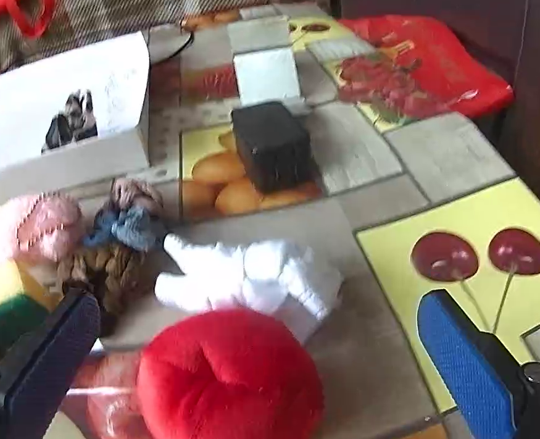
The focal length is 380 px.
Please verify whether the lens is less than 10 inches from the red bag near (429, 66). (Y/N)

N

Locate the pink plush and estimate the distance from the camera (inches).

(43, 229), 6.9 inches

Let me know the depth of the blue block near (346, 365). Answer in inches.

I don't see a blue block.

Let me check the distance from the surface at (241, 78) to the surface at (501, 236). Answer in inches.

10.1 inches

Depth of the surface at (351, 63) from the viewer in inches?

14.9 inches

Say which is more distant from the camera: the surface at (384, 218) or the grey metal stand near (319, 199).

This photo doesn't show any grey metal stand.

